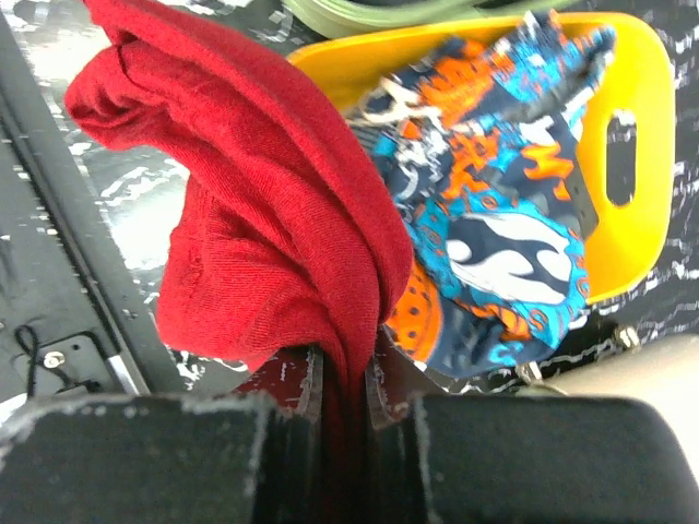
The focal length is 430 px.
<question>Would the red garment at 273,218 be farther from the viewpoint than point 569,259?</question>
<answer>no</answer>
